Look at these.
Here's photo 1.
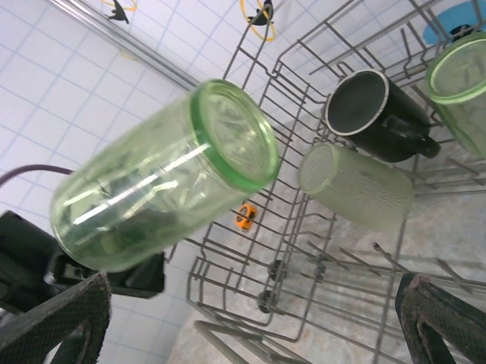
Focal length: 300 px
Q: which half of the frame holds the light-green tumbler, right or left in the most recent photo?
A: left
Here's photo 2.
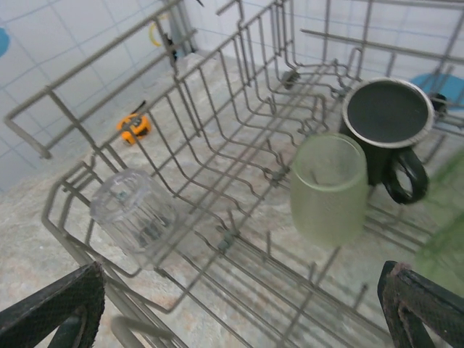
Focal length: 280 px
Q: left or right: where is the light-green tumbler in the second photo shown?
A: right
